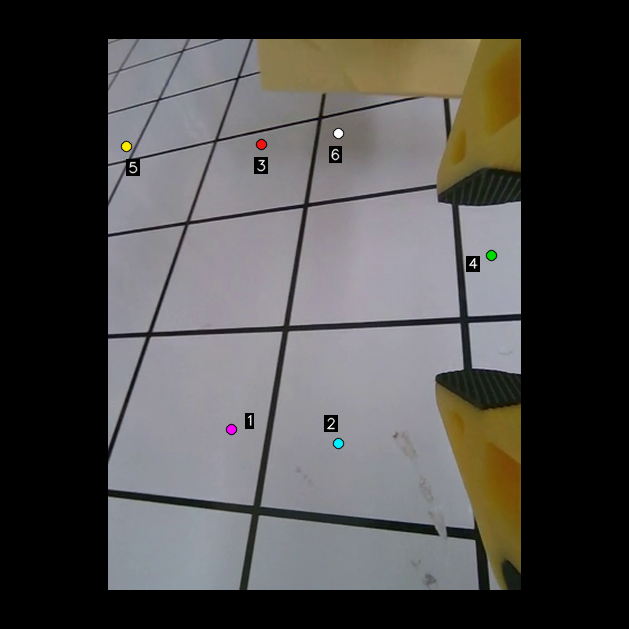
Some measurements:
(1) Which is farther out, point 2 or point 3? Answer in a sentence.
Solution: Of point 2 and point 3, the camera is farther from point 3.
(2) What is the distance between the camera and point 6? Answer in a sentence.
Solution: Seen from the camera, point 6 lies at a depth of 343 millimeters.
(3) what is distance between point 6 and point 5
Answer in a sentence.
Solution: The estimated distance from point 5 to point 6 is 237 millimeters.
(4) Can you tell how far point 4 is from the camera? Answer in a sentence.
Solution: From the viewpoint of this photo, point 4 is 246 millimeters away.
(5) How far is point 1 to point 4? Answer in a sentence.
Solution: The direct distance between point 1 and point 4 works out to 172 millimeters.
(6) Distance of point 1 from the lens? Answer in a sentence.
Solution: The camera sees point 1 at a depth of 240 millimeters.
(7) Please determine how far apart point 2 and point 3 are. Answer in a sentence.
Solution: Point 2 and point 3 are 262 millimeters apart.
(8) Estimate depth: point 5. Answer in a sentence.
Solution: Point 5 appears at a camera distance of 440 millimeters.
